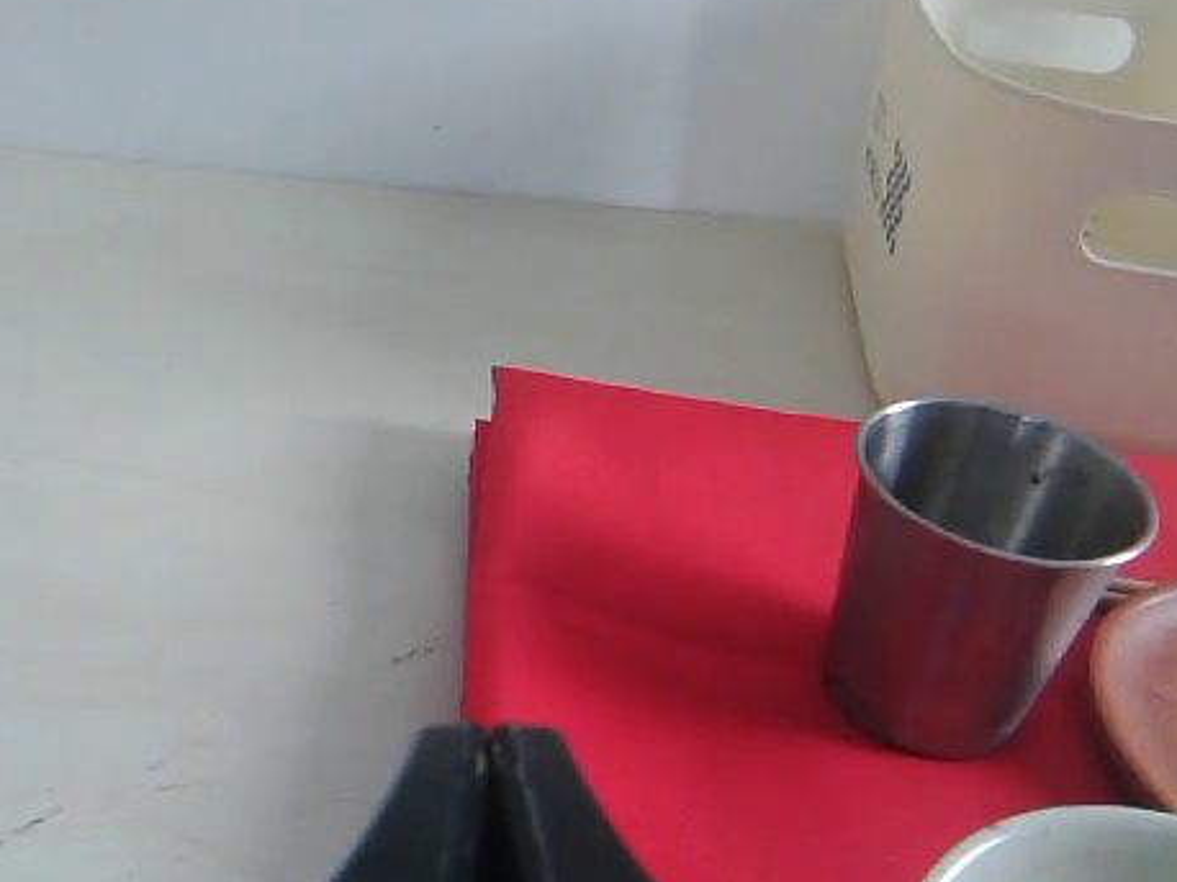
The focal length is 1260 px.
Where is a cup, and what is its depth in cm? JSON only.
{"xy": [977, 577], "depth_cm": 31.6}
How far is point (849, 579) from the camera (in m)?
0.353
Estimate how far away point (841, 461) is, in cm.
44.7
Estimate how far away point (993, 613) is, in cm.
32.3
